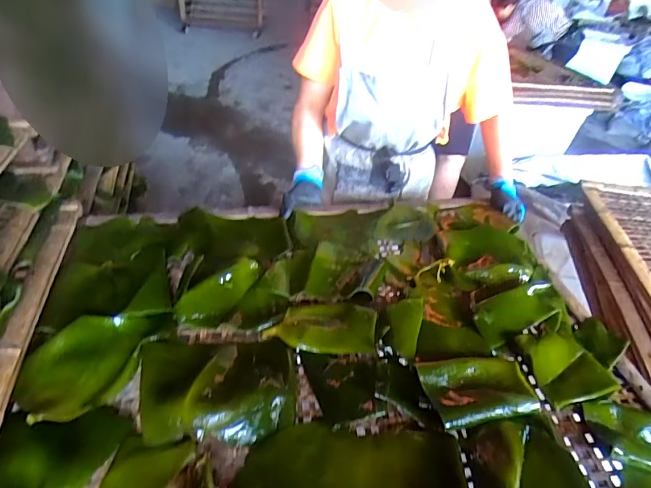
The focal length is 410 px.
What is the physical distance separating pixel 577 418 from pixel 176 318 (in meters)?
0.645

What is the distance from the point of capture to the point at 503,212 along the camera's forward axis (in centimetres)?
102.0

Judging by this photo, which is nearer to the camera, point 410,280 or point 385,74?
point 410,280

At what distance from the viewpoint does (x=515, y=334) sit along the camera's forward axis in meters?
0.709

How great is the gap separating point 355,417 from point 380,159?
711 mm

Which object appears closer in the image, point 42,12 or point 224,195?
point 42,12

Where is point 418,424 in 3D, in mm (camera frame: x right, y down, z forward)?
(133, 256, 584)

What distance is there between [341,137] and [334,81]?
14.2 cm

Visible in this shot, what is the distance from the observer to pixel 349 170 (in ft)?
3.658

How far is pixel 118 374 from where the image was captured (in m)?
0.611

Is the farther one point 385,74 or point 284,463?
point 385,74

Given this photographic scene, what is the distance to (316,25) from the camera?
86.3 cm

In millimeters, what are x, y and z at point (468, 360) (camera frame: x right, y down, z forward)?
(227, 185, 647)

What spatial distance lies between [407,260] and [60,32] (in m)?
1.212

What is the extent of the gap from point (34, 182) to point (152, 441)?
56.3 centimetres

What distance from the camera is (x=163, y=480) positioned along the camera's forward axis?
0.515 meters

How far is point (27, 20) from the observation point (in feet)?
3.768

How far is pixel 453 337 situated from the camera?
0.699 m

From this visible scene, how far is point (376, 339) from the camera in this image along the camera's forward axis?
0.668m

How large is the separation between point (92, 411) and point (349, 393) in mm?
343

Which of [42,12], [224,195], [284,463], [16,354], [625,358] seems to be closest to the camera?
[284,463]

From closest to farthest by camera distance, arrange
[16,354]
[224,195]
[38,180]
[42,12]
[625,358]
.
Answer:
[16,354], [625,358], [38,180], [42,12], [224,195]

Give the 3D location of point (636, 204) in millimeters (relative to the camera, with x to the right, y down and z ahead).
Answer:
(951, -122, 1223)
